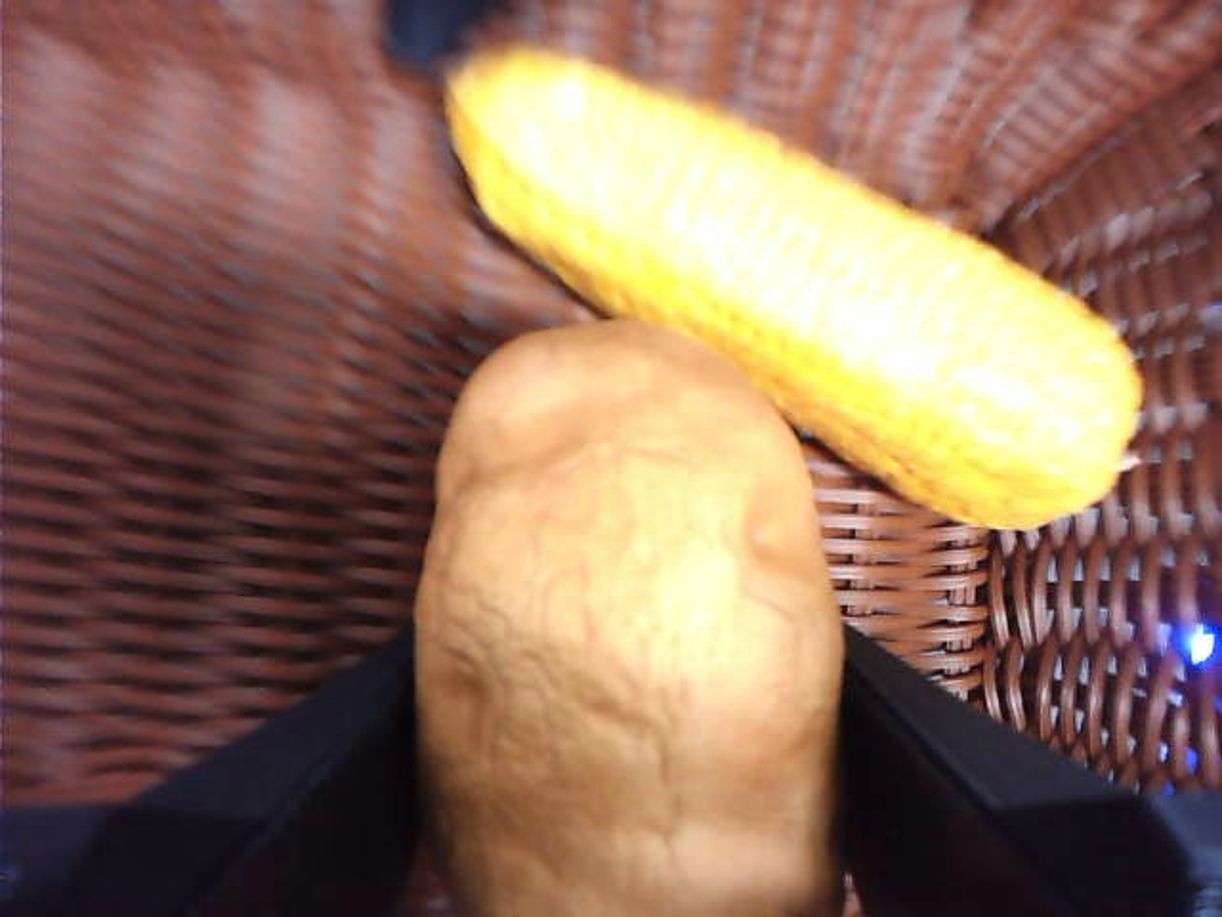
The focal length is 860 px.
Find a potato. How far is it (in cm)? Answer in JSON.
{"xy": [631, 644], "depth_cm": 8.4}
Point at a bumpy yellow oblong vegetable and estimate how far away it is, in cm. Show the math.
Location: (936, 362)
Opposite edges: (451, 75), (1117, 472)
Size in pixels = √((1117 − 451)² + (472 − 75)²) = 775 px
Real size ≈ 13.7 cm
Distance = focal length × real size ÷ size in pixels = 860 × 13.7 ÷ 775 = 15.2 cm
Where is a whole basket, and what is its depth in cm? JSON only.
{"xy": [260, 285], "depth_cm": 16.6}
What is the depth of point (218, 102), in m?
0.16
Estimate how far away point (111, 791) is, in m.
0.15
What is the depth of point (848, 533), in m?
0.18
